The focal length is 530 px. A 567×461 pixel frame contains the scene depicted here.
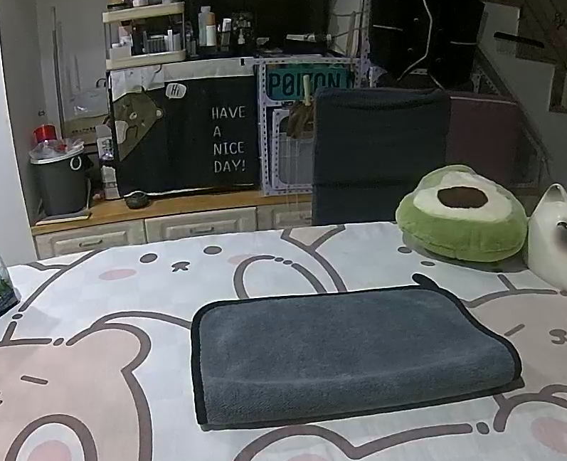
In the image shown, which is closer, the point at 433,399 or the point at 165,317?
the point at 433,399

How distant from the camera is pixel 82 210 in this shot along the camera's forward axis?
226.8 centimetres

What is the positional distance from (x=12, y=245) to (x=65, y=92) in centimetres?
77.3

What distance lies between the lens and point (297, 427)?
0.42 m

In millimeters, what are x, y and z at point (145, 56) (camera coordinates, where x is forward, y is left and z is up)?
(2077, 564, 741)

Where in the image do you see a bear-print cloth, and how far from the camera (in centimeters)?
(36, 413), 43.8 centimeters

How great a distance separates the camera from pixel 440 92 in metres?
1.41

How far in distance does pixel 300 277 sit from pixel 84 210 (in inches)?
72.99

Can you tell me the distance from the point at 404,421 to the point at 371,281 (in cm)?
24.2

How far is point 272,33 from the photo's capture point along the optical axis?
2.42 metres

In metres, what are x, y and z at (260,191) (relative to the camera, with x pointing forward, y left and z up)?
(2.373, 0.105, 0.178)

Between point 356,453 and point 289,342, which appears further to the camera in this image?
point 289,342

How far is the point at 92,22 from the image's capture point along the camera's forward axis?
7.516 feet

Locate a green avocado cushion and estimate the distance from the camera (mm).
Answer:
[461,211], 656 mm

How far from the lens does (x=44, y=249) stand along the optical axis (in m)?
2.21

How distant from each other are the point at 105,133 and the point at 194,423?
211.9 cm

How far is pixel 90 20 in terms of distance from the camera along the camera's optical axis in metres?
2.28

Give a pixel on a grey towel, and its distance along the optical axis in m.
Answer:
[346,351], 0.496 m

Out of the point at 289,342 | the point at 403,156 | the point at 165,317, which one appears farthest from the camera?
the point at 403,156

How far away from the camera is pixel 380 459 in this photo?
383mm

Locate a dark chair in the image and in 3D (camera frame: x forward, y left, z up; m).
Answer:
[378, 149], at (1.400, -0.246, 0.223)
